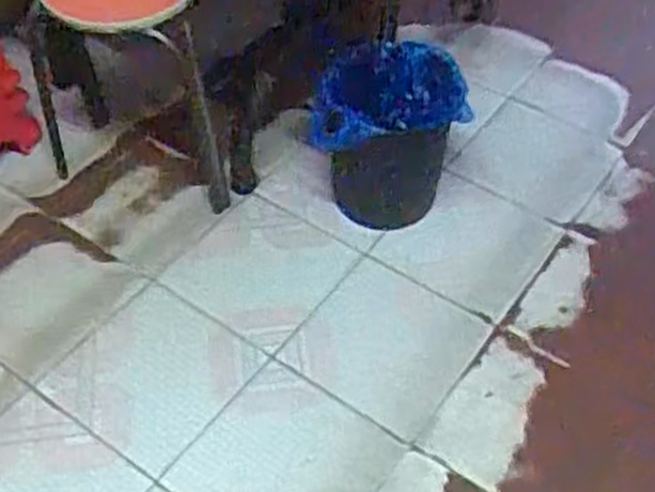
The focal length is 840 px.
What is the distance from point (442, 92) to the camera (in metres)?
1.583

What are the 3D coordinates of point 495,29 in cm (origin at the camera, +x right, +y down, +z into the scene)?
(40.7, -52.5, 203.4)

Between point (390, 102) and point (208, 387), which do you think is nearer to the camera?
point (208, 387)

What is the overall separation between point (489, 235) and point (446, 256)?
10.1cm

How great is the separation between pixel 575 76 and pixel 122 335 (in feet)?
3.931

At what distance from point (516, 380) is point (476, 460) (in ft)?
0.568

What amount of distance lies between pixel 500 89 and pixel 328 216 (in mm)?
571

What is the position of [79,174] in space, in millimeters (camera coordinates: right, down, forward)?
(-522, -150, 1782)

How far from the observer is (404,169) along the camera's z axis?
5.393 feet

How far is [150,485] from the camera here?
134.9 cm

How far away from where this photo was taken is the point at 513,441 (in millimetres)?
1386

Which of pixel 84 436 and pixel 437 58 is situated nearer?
pixel 84 436

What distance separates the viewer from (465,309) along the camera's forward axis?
155.2 centimetres

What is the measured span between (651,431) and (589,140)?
69.3 centimetres

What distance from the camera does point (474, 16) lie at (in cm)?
207.0

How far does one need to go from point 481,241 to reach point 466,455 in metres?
0.465

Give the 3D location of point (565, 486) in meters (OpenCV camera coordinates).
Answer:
(0.380, 0.383, 1.334)

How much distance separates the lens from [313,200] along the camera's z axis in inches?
66.49

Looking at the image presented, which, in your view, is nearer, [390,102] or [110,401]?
[110,401]

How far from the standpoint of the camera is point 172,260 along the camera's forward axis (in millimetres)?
1649

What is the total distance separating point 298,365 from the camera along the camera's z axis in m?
1.485
